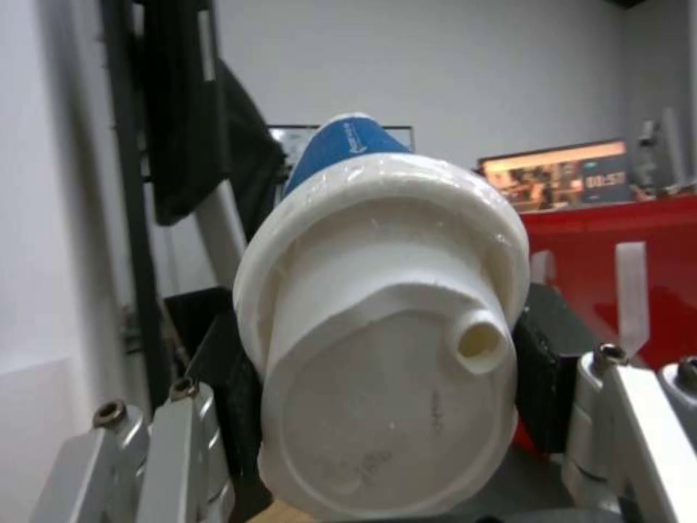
- Is it more than 0.7m from the camera to the spot at (653,306)?
- no
- how much farther is the spot at (448,39) compared to the spot at (36,449)
- approx. 2.51m
- Pick the farther one: the spot at (406,57) or the spot at (570,245).
- the spot at (406,57)
